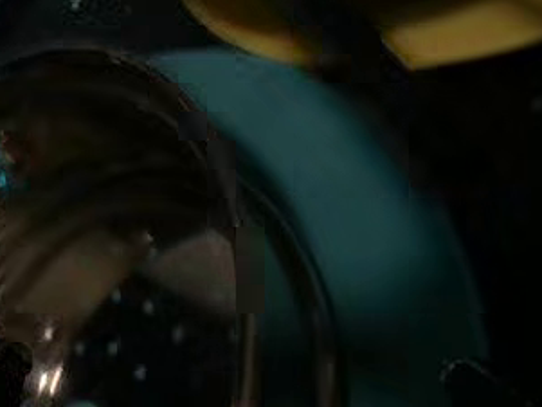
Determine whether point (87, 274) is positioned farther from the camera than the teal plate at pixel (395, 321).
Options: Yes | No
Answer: Yes
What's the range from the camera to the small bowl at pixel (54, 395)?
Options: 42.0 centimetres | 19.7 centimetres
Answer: 19.7 centimetres
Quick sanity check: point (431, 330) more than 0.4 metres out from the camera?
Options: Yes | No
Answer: No
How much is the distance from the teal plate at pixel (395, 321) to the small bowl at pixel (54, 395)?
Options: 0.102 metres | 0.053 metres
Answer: 0.102 metres
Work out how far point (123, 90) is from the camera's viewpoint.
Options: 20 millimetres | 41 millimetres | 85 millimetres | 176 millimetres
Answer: 176 millimetres
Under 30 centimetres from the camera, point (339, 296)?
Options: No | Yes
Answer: Yes
